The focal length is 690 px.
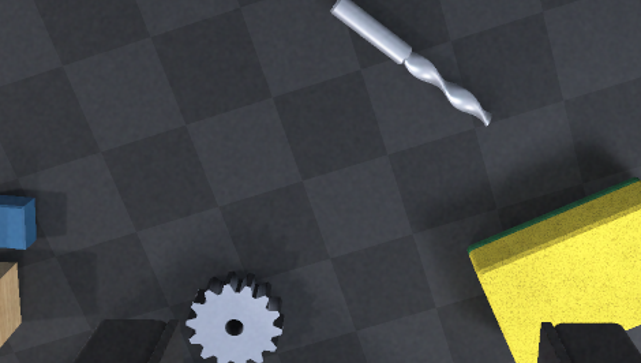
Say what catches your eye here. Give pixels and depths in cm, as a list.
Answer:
- gear (242,332): 40.6 cm
- block (7,221): 38.8 cm
- sponge (585,266): 36.6 cm

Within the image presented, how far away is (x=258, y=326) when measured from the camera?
1.325ft

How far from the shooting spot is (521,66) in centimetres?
36.6

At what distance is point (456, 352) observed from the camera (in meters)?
0.42

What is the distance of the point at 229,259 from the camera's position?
409mm

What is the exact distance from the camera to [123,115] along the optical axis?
383mm

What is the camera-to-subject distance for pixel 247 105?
37.9cm

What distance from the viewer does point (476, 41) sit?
0.36m

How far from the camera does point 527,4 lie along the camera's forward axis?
0.36 metres
